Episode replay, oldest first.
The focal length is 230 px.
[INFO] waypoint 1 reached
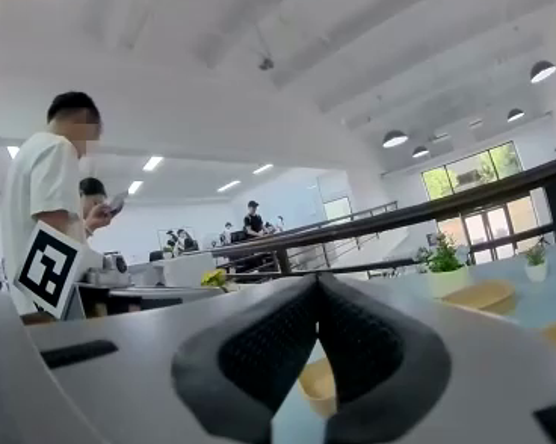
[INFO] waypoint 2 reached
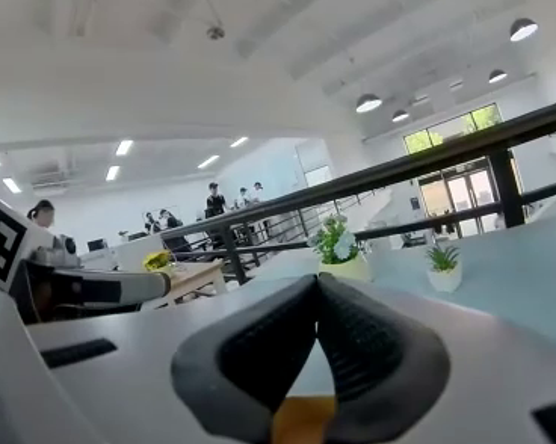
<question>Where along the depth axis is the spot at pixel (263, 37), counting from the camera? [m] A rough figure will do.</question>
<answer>About 2.9 meters</answer>
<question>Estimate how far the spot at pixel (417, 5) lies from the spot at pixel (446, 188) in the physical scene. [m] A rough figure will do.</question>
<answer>About 5.1 meters</answer>
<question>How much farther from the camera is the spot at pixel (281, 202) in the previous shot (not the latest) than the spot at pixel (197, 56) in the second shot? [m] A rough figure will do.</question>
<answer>3.0 meters</answer>
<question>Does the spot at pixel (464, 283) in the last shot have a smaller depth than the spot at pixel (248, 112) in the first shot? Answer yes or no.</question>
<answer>Yes</answer>
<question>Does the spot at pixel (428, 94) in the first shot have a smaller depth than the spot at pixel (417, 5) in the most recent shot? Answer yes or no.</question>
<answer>No</answer>
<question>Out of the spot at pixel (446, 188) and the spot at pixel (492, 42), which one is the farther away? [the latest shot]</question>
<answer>The spot at pixel (446, 188)</answer>
